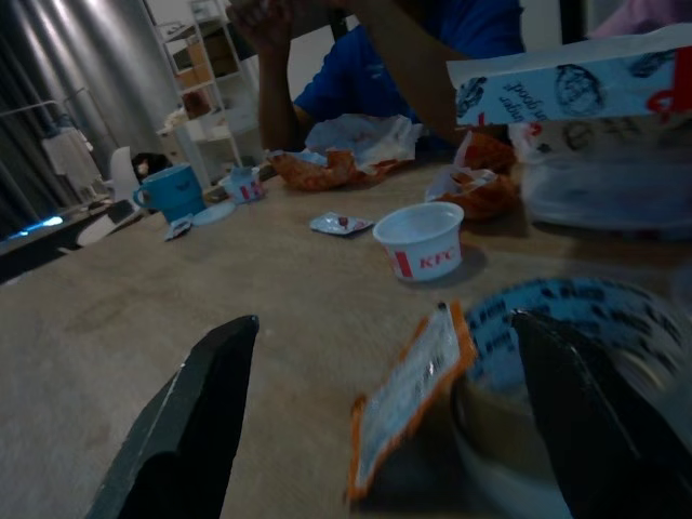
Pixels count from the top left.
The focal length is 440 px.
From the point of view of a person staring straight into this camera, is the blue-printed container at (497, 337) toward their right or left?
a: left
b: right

a

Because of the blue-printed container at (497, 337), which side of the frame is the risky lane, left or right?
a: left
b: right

b

